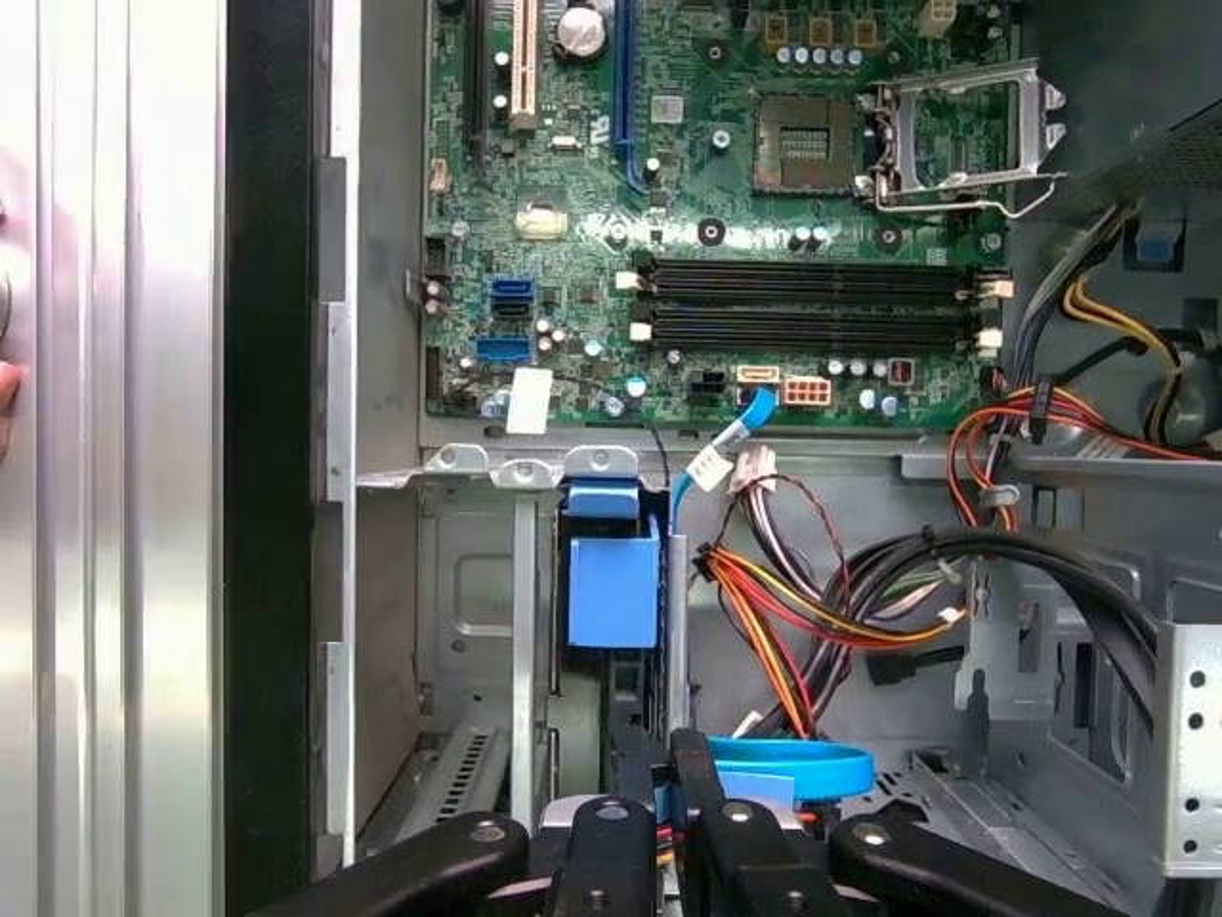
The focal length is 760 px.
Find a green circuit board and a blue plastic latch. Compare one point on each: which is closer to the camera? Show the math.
Green circuit board: at (545, 205), depth: about 31.5 cm
Blue plastic latch: at (613, 572), depth: about 17.9 cm
Comparison: 17.9 < 31.5
Closer to the camera: blue plastic latch
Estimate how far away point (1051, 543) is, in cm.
25.3
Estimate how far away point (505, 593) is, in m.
0.335
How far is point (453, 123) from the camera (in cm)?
31.4
